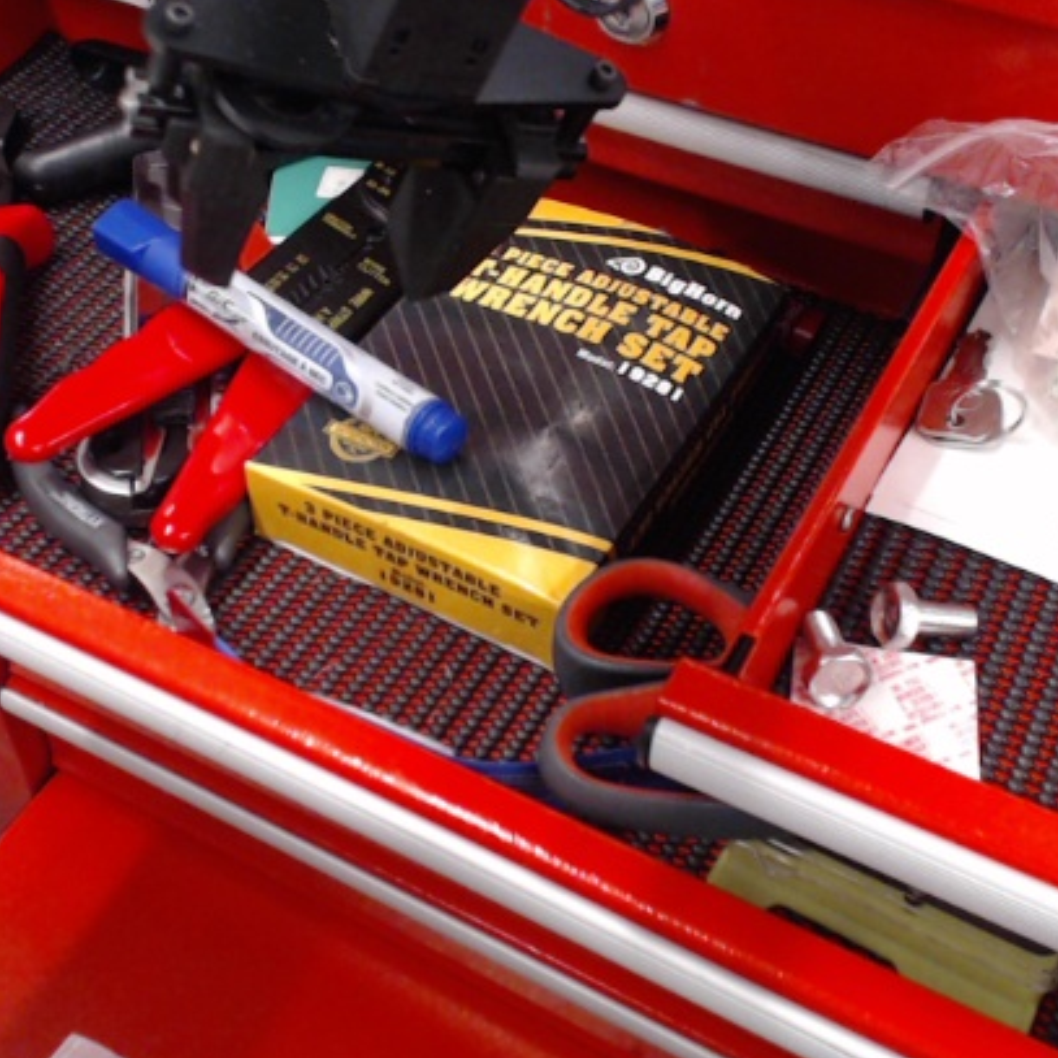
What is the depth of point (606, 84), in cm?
33.5
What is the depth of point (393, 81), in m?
0.307
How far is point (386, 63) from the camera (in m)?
0.302
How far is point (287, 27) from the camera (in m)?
0.306
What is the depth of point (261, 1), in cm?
30.7
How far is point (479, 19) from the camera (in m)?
0.297
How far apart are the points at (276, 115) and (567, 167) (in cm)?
7.1
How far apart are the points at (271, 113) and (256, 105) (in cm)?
0.3
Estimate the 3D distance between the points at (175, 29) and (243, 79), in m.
0.027
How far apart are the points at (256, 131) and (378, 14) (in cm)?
4.3
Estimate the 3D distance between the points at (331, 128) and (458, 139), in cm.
2.9
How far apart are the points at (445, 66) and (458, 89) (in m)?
0.008
